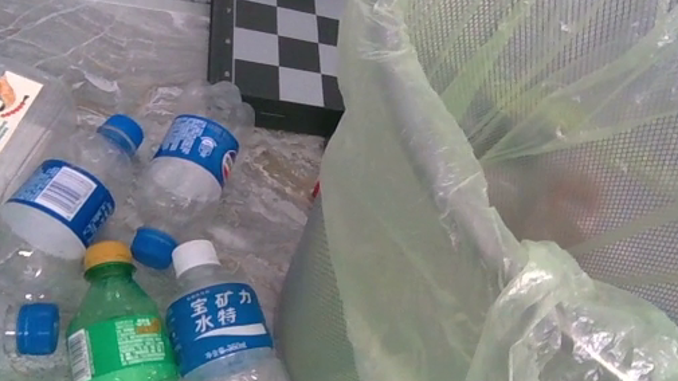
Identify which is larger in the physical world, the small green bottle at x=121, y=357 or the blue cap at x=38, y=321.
small green bottle
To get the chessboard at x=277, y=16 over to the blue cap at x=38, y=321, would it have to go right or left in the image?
left
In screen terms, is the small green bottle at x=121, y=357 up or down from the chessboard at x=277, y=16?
down
